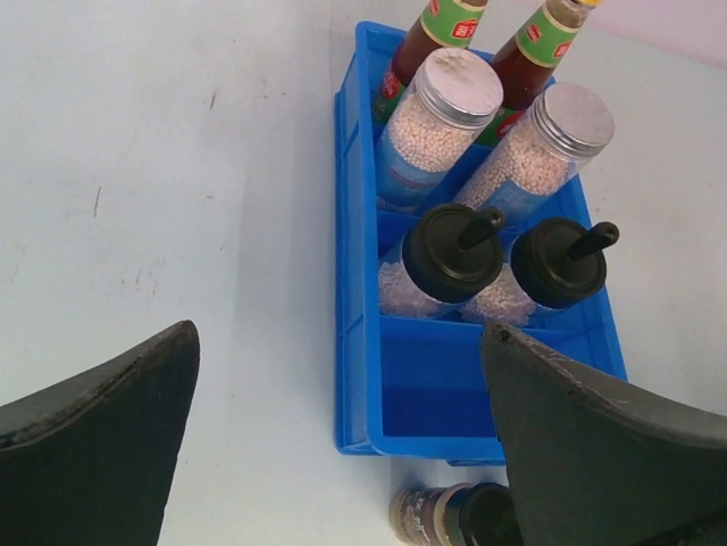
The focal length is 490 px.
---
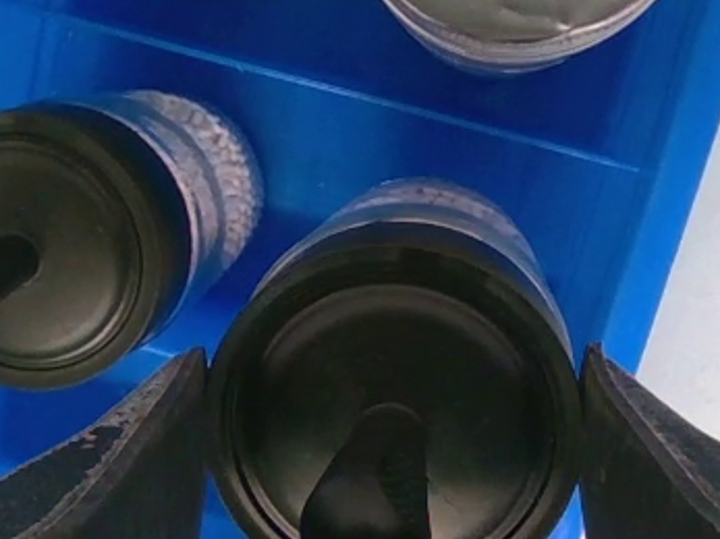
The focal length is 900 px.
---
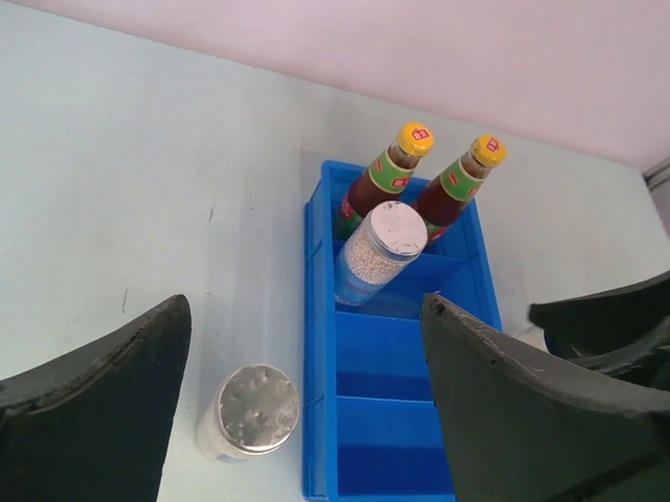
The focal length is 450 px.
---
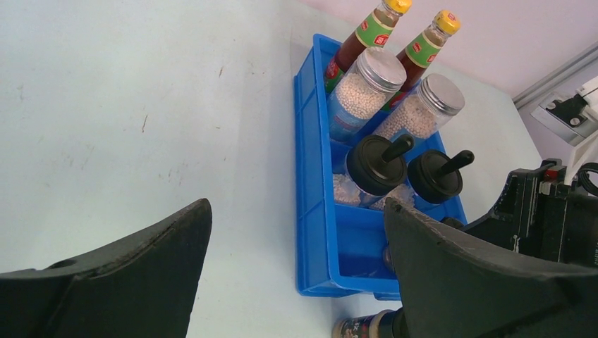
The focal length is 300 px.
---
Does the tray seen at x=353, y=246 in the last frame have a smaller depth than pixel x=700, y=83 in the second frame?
Nope.
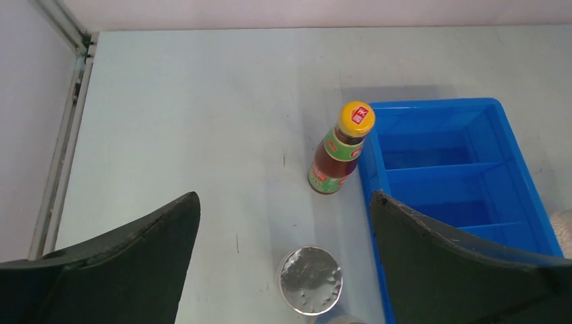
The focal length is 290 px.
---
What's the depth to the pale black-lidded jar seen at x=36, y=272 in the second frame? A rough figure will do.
19 cm.
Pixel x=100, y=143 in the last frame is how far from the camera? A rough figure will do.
44 cm.
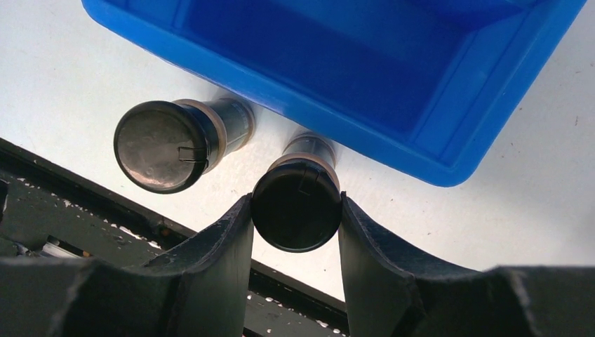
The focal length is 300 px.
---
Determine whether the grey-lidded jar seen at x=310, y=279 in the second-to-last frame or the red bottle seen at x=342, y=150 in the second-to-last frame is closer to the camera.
The grey-lidded jar.
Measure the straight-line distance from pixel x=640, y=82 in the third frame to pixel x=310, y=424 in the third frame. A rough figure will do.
72 cm.
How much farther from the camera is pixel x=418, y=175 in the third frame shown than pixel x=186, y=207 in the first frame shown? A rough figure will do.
29 cm.
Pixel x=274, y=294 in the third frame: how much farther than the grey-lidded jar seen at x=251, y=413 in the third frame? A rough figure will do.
21 cm.
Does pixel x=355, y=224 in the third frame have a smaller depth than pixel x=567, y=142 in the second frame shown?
Nope.
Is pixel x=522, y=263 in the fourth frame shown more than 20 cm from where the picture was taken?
Nope.
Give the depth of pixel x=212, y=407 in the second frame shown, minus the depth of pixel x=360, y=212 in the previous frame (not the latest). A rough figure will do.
-29 cm.
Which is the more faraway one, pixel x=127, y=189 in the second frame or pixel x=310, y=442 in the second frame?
Pixel x=127, y=189 in the second frame.
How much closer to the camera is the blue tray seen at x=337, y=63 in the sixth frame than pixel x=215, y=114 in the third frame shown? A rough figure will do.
38 cm.
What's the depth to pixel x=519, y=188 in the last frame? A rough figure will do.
23 cm.
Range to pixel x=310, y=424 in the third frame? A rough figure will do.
43 cm.
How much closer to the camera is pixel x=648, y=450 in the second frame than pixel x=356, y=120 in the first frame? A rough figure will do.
30 cm.
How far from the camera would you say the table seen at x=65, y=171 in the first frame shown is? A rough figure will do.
36 cm.
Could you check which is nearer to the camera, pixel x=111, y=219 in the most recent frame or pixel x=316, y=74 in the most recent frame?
Pixel x=316, y=74 in the most recent frame.
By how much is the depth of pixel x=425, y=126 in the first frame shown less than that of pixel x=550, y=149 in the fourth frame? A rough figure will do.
46 cm.
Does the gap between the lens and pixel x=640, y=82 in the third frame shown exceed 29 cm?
Yep.
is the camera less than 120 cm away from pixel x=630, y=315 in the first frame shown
Yep.
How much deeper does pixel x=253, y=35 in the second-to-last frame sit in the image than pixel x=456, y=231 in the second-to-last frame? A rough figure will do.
44 cm.
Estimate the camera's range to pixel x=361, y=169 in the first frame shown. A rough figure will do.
37 cm.
